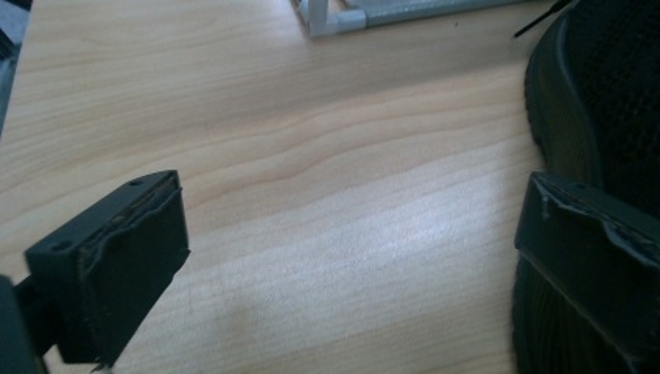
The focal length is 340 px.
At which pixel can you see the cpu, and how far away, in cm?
not in frame
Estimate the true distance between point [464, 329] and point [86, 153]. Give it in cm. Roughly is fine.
18 cm
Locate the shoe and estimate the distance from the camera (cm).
[606, 100], 13 cm
